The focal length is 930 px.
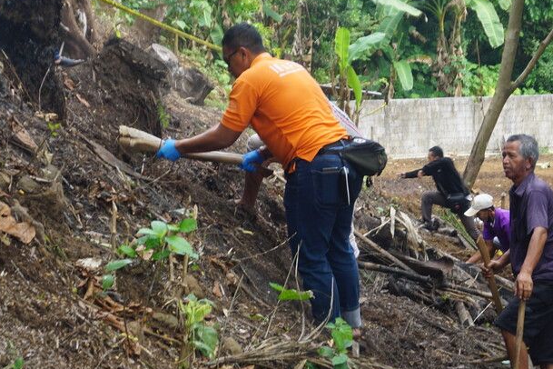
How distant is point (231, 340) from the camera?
15.4ft

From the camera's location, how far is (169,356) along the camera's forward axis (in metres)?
4.29

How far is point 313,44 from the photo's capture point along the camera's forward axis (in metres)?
20.7

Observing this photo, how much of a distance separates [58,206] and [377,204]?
226 inches

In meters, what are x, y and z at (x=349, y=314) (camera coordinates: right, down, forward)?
(0.44, 0.79, 5.64)

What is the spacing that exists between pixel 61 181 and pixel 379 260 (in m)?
3.33

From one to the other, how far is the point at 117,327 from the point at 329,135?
176 centimetres

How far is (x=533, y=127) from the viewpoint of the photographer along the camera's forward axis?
23045 mm

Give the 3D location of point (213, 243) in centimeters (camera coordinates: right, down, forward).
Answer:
(-39, 37, 592)

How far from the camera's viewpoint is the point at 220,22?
50.1 feet

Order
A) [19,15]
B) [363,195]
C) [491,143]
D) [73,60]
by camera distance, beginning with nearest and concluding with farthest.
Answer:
1. [19,15]
2. [73,60]
3. [363,195]
4. [491,143]

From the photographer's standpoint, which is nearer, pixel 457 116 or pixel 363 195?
pixel 363 195

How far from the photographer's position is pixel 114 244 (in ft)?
16.4

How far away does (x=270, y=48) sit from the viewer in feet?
51.5

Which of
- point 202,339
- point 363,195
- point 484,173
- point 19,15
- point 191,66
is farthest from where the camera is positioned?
point 484,173

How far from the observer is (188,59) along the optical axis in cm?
1380

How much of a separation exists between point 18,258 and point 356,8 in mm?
18572

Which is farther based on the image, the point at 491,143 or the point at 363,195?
the point at 491,143

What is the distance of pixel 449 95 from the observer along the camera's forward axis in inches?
940

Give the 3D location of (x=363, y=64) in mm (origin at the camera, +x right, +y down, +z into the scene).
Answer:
(2238, -3082, 23748)

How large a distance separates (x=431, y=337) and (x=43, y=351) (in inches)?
140

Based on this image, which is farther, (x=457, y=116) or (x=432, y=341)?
(x=457, y=116)

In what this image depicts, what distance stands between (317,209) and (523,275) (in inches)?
51.3
